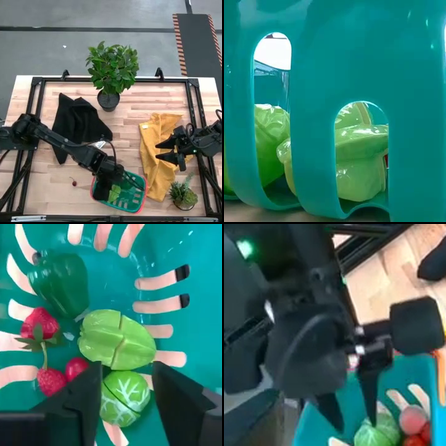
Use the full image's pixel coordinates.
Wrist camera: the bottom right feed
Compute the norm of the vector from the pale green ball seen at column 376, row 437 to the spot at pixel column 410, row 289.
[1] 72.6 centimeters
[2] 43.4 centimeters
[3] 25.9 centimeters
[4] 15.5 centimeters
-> 3
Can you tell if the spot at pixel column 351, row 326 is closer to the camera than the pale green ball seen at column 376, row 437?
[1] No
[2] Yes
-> 2
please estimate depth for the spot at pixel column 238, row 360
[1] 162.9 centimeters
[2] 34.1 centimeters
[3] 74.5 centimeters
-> 2
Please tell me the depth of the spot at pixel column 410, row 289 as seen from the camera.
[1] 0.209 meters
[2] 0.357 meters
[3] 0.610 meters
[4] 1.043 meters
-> 3
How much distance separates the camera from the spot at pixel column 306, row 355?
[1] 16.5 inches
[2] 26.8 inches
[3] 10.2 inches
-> 3
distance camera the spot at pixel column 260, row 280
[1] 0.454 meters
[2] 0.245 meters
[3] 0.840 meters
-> 2
